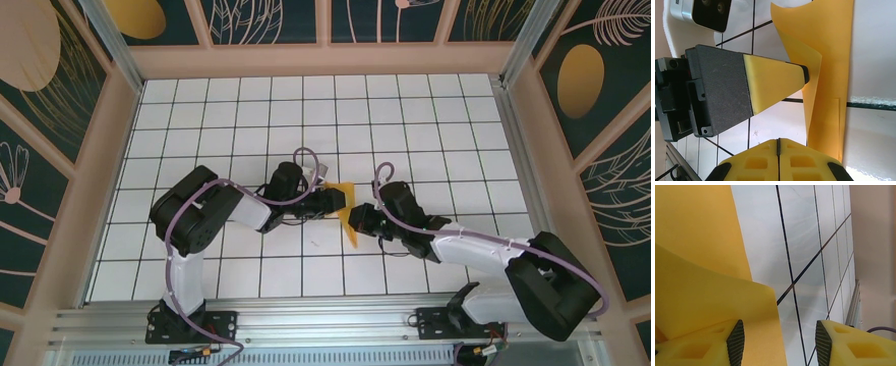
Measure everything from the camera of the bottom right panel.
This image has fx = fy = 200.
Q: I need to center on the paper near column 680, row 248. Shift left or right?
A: Left!
